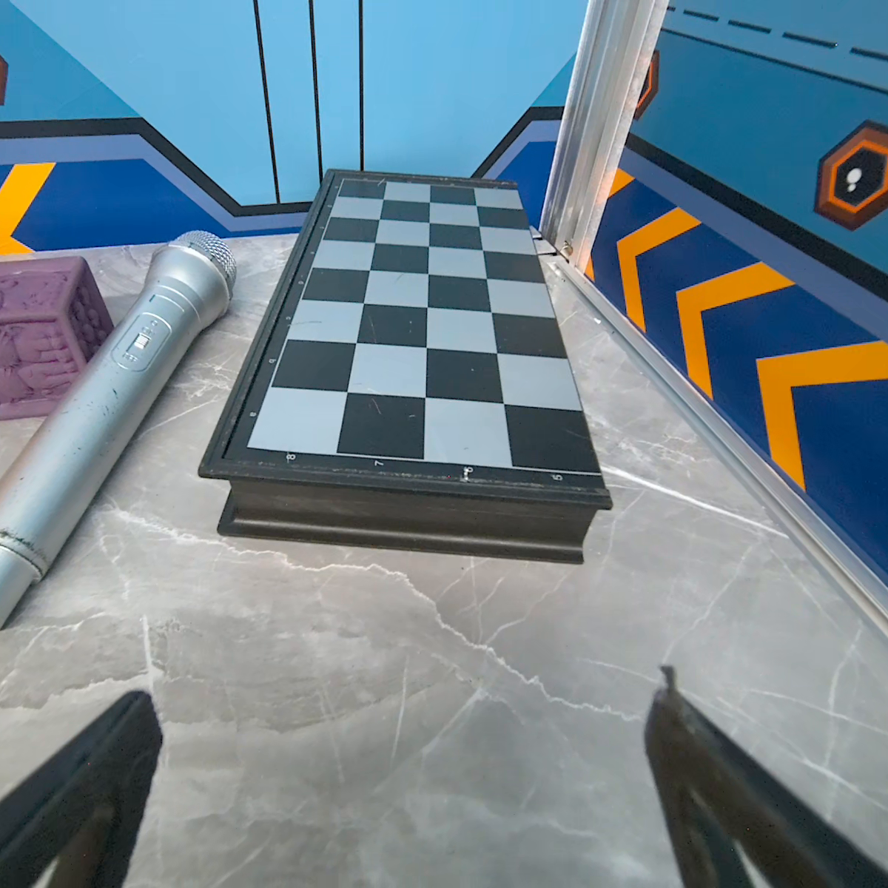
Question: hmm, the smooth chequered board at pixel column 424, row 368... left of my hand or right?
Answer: Right

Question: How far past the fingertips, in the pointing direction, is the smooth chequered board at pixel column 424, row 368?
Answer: 16.6 cm

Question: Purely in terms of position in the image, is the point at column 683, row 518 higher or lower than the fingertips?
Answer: Higher

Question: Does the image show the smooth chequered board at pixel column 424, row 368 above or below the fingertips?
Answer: Above

